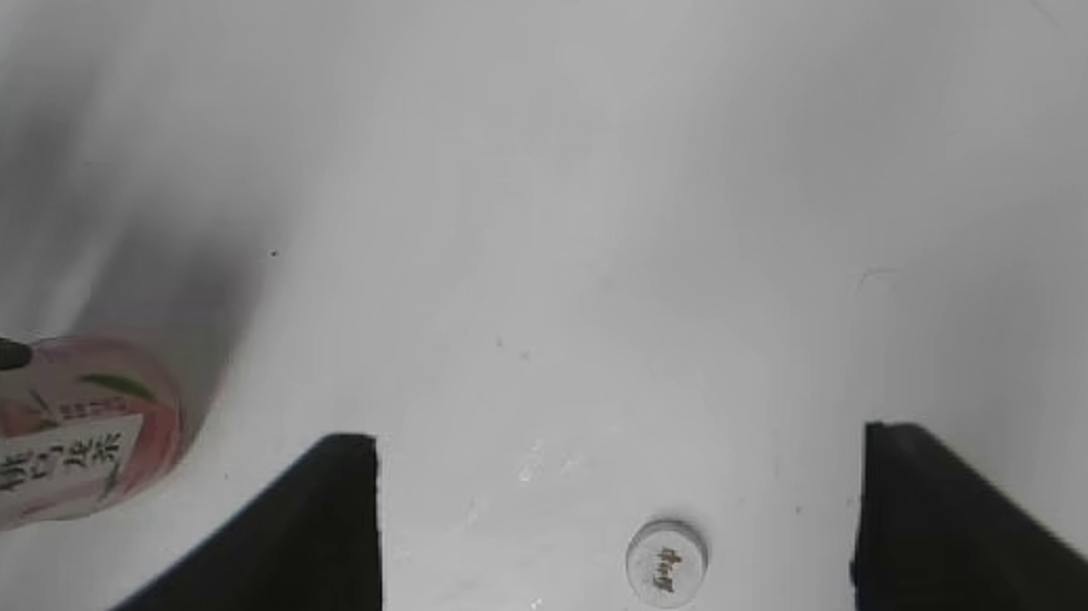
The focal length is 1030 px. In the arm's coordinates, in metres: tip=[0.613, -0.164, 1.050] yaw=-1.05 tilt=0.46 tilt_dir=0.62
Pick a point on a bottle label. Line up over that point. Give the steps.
Bottle label: at (61, 444)
Spot straight below the gripper: (643, 378)
Gap right in the picture ≈ -0.177 m
Gap up in the picture ≈ -0.015 m
Picture right, in the arm's axes = (cos(yaw), sin(yaw)) = (cos(-1.05), sin(-1.05)) = (0.498, -0.867)
Picture up, in the arm's axes = (-sin(yaw), cos(yaw)) = (0.867, 0.498)
Move = gap right × picture right + gap up × picture up = -0.177 × (0.498, -0.867) + (-0.015) × (0.867, 0.498) = (-0.101, 0.146) m
Goal = tip + move = (0.613, -0.164) + (-0.101, 0.146) = (0.512, -0.018) m
Length of the move = √((-0.101)² + 0.146²) = 0.178 m
Lined up to begin with (within 0.02 m)? 0.178 ≥ 0.02, so no
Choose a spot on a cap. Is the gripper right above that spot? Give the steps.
Cap: at (668, 561)
Spot straight below the gripper: (643, 378)
Gap right in the picture ≈ 0.010 m
Gap up in the picture ≈ -0.068 m
Picture right, in the arm's axes = (cos(yaw), sin(yaw)) = (cos(-1.05), sin(-1.05)) = (0.498, -0.867)
Picture up, in the arm's axes = (-sin(yaw), cos(yaw)) = (0.867, 0.498)
Move = gap right × picture right + gap up × picture up = 0.010 × (0.498, -0.867) + (-0.068) × (0.867, 0.498) = (-0.054, -0.043) m
Goal = tip + move = (0.613, -0.164) + (-0.054, -0.043) = (0.559, -0.207) m
Length of the move = √((-0.054)² + (-0.043)²) = 0.069 m
Lined up (within 0.02 m)? 0.069 ≥ 0.02, so no
